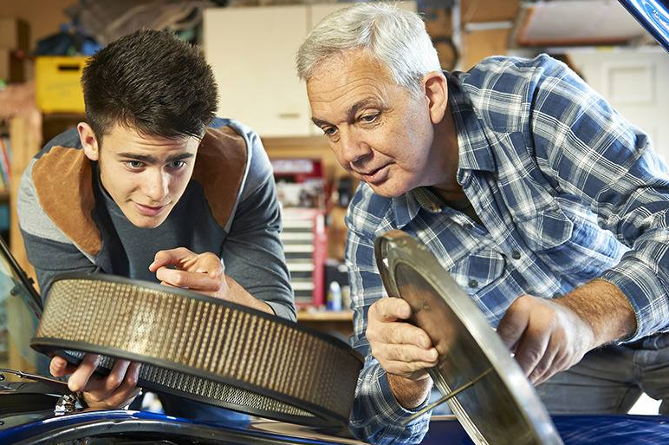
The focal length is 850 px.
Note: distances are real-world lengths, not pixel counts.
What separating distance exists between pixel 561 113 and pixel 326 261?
3581mm

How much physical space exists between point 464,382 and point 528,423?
0.25 m

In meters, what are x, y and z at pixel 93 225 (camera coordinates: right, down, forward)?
(-0.52, 0.01, 1.84)

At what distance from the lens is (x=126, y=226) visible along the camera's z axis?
2.00 metres

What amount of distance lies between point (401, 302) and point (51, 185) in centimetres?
115

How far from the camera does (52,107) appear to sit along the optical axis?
5325 mm

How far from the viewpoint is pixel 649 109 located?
17.6 ft

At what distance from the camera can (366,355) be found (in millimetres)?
1593

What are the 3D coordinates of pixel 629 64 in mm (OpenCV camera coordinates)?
(1857, -991, 5364)

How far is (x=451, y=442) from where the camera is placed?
126 centimetres

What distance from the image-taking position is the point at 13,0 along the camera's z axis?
608 centimetres

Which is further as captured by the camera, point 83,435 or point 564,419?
point 564,419

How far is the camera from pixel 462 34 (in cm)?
565

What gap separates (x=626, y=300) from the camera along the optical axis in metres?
1.19

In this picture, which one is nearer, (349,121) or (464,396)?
(464,396)

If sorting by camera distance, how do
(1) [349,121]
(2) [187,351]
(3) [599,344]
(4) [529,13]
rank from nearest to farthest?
(2) [187,351] → (3) [599,344] → (1) [349,121] → (4) [529,13]

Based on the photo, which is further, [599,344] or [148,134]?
[148,134]

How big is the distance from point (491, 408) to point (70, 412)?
56 cm

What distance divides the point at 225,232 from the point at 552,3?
297 cm

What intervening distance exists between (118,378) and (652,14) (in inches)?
35.9

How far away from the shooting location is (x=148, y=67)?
1715 mm

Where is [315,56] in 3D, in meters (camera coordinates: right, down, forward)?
(-0.04, -0.33, 1.70)

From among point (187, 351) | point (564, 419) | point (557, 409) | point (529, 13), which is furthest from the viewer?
point (529, 13)
